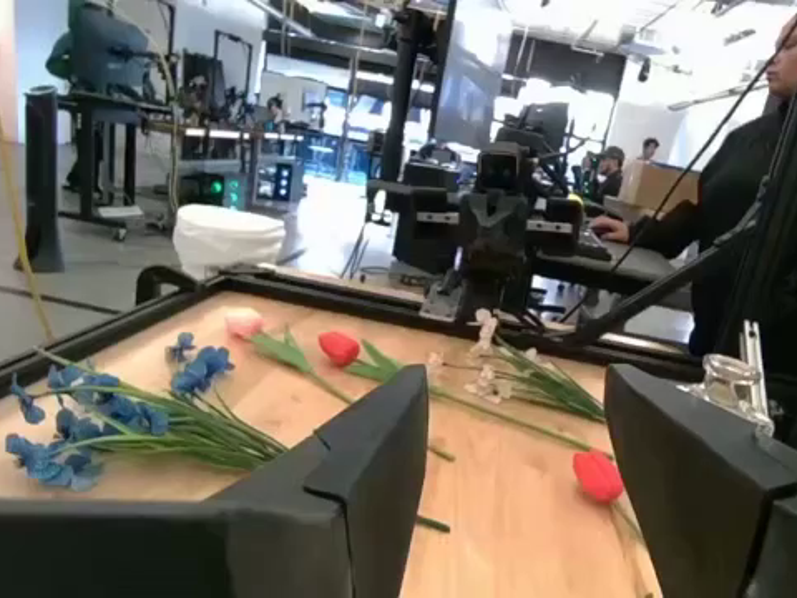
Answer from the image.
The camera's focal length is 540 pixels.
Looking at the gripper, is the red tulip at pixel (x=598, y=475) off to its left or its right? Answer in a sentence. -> For alignment with the red tulip at pixel (x=598, y=475), the direction of travel is right.
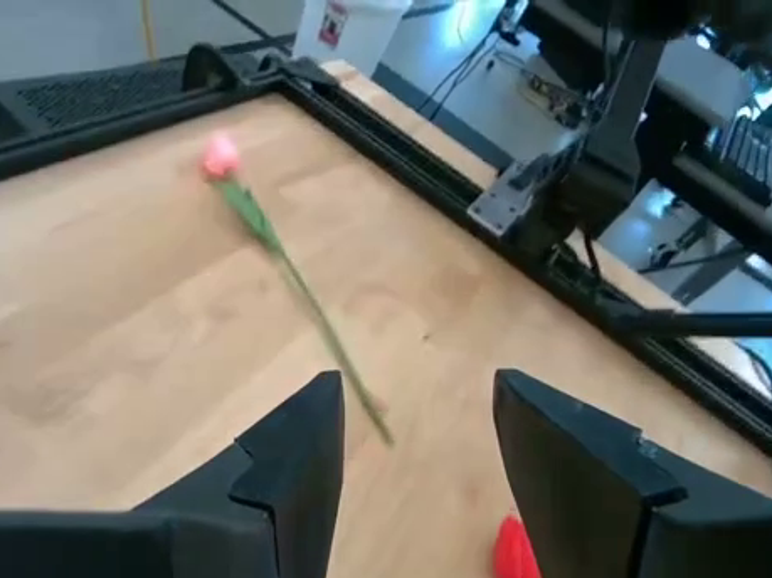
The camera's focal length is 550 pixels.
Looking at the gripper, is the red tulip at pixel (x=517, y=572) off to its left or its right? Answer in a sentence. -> For alignment with the red tulip at pixel (x=517, y=572), the direction of travel is right.
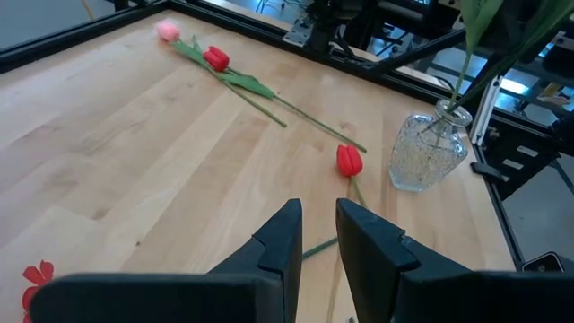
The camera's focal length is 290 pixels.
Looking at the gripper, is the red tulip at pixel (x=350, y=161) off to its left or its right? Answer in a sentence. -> For alignment with the red tulip at pixel (x=350, y=161), the direction of travel is right.
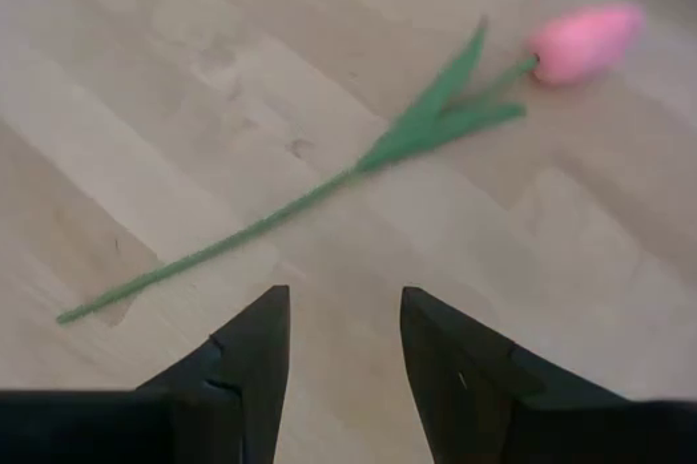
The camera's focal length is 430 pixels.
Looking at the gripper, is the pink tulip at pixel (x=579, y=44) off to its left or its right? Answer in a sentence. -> For alignment with the pink tulip at pixel (x=579, y=44), the direction of travel is right.
